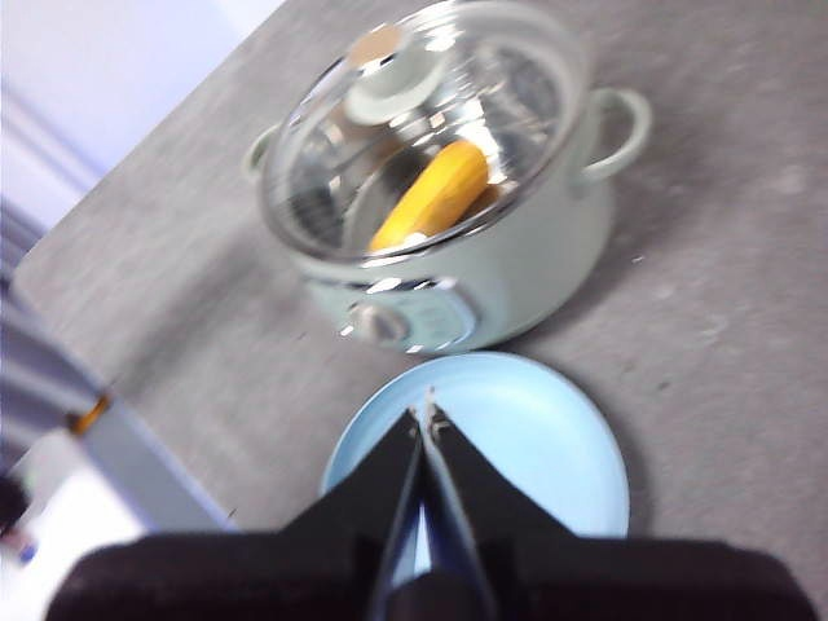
- left or right from the fingertips to the light-blue plate at (522, 413): right
- forward gap from fingertips along the gripper's axis to the light-blue plate at (522, 413) (meters): 0.23
